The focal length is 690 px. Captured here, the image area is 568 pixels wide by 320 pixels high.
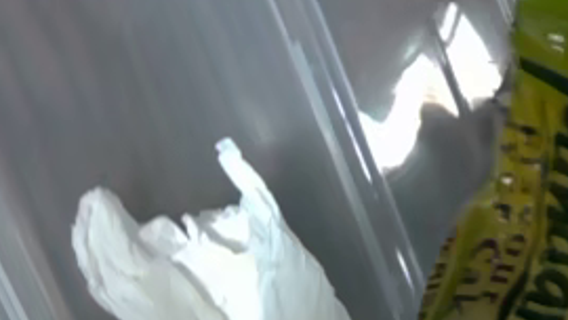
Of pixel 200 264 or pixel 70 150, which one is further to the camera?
pixel 70 150

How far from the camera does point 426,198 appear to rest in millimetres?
268

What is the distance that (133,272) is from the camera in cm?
20.3

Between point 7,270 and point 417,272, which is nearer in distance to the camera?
point 7,270

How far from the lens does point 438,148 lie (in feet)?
0.896

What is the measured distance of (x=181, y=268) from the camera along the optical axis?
204mm

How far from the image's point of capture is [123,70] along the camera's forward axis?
23.7 cm

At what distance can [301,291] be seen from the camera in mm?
205

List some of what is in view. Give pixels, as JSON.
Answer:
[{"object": "clear tub", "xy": [242, 13]}]

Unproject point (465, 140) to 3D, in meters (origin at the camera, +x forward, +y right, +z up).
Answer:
(0.278, 0.075, 0.008)

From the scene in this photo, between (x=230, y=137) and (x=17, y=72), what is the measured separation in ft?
0.219

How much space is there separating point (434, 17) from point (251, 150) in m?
0.097

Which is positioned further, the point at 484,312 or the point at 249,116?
the point at 249,116

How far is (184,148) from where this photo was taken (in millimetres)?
240

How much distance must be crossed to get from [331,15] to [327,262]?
0.302 feet

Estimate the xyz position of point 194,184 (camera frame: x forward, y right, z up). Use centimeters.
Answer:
(23.9, -2.9, -0.9)

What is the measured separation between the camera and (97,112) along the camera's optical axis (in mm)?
232

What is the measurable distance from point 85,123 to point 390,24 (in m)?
0.120
